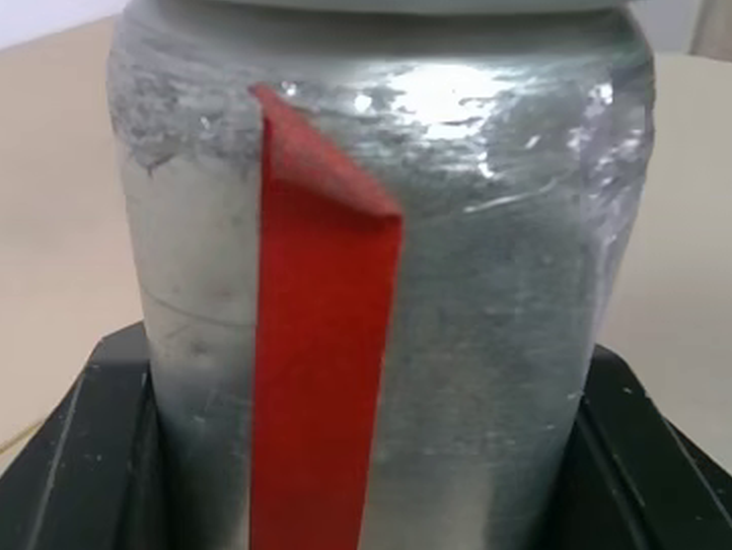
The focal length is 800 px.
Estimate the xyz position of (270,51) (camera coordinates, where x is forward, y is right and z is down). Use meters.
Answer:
(0.057, -0.007, -0.016)

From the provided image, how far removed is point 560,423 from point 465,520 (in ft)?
0.038

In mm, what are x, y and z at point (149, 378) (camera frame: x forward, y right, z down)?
(74, -20, 10)

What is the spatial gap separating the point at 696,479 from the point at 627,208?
2.3 cm

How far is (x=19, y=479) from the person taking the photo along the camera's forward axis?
2.45 inches

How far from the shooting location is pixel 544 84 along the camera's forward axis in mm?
59

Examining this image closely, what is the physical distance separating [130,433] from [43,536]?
0.012m

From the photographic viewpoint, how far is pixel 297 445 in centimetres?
6.1

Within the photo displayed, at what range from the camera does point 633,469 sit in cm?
6.9

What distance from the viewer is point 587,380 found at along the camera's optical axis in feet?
0.260

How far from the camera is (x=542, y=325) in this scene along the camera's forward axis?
0.207ft

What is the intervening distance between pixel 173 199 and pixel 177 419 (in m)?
0.021

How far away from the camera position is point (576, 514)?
74mm

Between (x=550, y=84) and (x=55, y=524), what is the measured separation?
0.160ft

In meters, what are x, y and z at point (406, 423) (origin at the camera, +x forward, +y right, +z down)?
(0.062, 0.003, 0.011)

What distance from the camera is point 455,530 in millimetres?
70

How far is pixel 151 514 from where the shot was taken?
0.067 meters

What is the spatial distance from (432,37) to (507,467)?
0.035m
